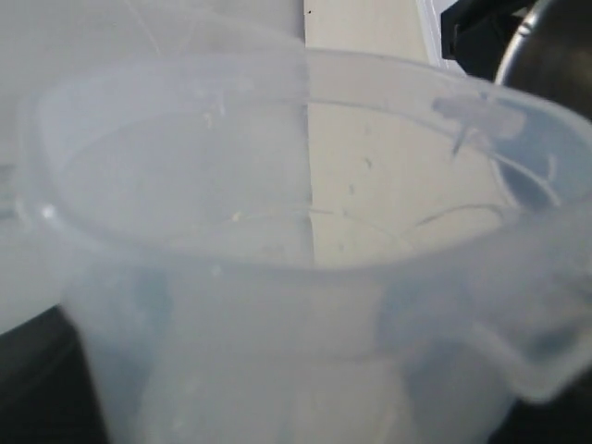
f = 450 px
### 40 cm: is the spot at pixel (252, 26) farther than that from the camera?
Yes.

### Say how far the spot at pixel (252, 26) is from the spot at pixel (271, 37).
Approximately 3.1 cm.

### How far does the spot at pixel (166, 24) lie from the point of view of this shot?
Approximately 56.1 cm.

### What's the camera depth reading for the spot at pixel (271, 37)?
Approximately 62.5 cm.

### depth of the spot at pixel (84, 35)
Approximately 51.4 cm.

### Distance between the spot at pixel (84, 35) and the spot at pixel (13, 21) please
Approximately 6.9 cm.

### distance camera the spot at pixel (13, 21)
Approximately 48.3 cm.

